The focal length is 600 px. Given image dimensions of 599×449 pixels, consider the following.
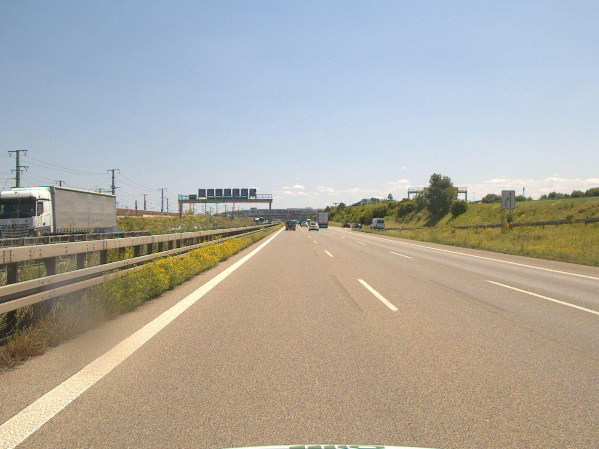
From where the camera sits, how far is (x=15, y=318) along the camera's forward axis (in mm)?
8207

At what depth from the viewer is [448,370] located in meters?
6.33

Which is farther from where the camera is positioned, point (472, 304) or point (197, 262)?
point (197, 262)

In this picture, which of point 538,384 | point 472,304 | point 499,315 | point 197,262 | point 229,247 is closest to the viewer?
point 538,384

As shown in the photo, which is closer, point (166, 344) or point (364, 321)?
point (166, 344)

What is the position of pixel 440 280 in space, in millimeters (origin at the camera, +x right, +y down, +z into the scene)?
(3841, 1456, 16438)

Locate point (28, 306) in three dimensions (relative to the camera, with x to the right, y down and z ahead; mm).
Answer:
(-3748, 1084, 8394)

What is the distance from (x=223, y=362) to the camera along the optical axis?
656cm

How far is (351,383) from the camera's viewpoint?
229 inches

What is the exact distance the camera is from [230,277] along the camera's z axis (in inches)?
656

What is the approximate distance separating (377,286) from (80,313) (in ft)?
26.5

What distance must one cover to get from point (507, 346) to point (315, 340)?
243 centimetres

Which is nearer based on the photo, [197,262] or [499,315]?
[499,315]

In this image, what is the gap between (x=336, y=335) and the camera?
8269 mm

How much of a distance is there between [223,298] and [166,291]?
5.48 ft

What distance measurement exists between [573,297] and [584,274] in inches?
269

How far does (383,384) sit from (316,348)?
1.82m

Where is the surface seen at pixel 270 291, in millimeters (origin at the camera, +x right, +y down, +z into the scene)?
(-649, 1427, 13518)

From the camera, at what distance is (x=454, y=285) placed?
50.3 ft

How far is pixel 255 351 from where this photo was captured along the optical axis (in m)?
7.10

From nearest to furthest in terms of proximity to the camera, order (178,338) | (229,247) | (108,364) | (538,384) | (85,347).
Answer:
(538,384)
(108,364)
(85,347)
(178,338)
(229,247)

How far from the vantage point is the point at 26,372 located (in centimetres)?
611

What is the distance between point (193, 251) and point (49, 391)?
13.6m
